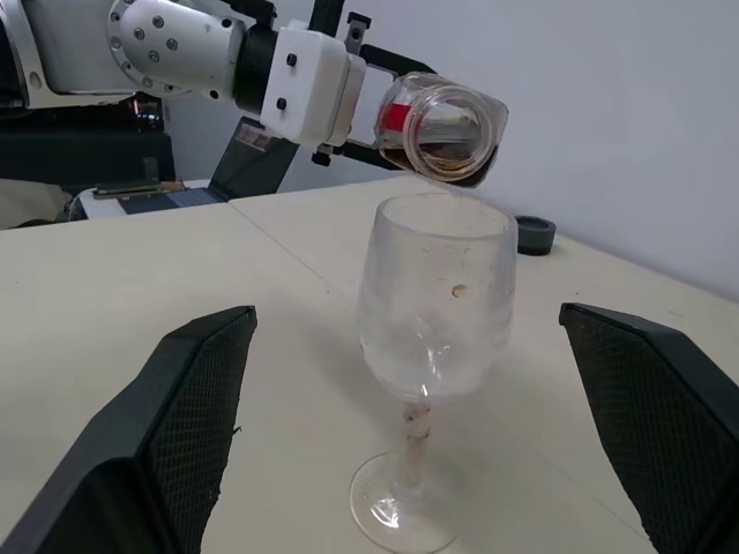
Depth reading at point (396,201)?
~211 millimeters
Point (506,450) is how far from the camera?
~300 millimeters
What's the camera's distance to point (395,94)?
~215 millimeters
How far is point (637,404) to point (456,150)?
~155 millimeters
Looking at this photo, what's the depth of point (637,404)?
~75 millimeters
